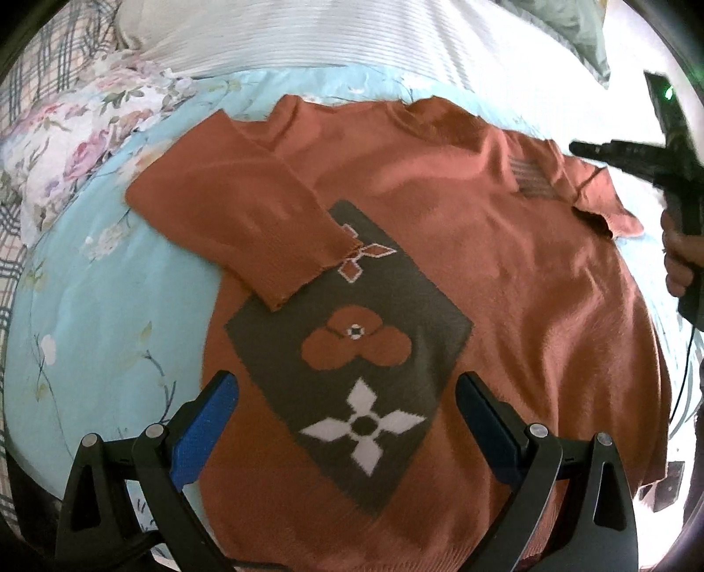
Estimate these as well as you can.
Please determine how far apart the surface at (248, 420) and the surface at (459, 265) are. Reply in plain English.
As the crow flies, the surface at (248, 420) to the surface at (459, 265) is 193 millimetres.
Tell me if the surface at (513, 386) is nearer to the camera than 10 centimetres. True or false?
False.
